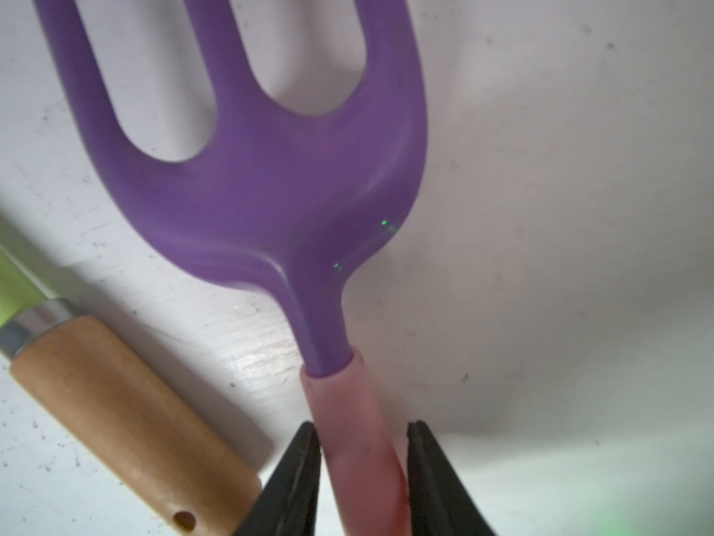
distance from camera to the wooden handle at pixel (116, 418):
9 centimetres
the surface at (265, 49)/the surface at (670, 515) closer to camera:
The surface at (265, 49)
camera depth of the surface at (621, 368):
9 centimetres
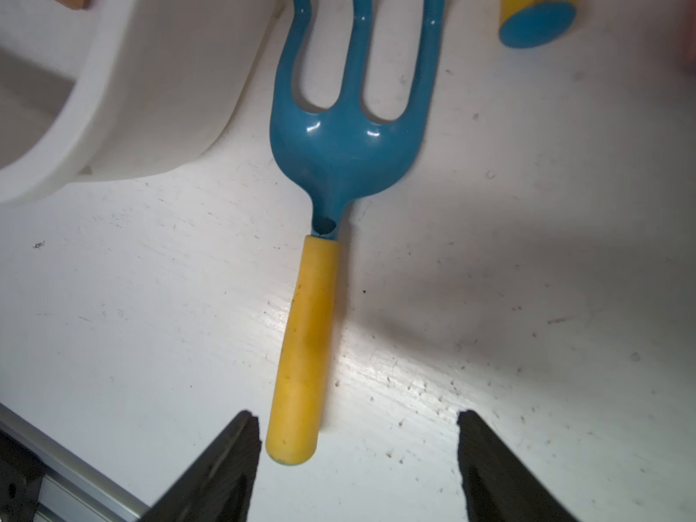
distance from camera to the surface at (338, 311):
15 centimetres
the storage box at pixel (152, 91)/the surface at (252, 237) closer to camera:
The storage box at pixel (152, 91)
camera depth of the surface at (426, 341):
14 centimetres
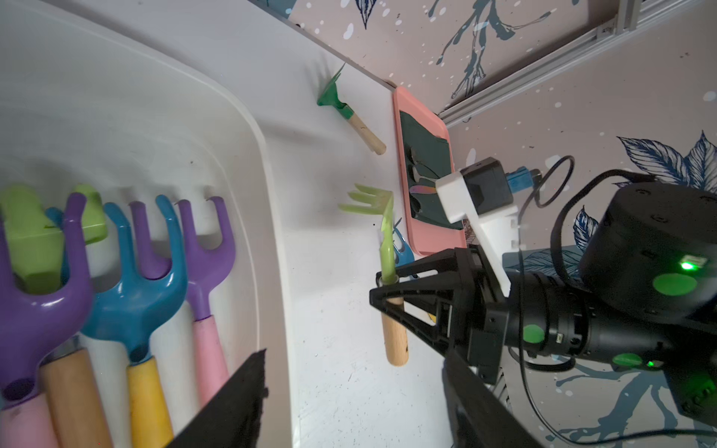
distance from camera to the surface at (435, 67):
63 centimetres
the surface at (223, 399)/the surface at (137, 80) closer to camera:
The surface at (223, 399)
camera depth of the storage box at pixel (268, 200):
22 centimetres
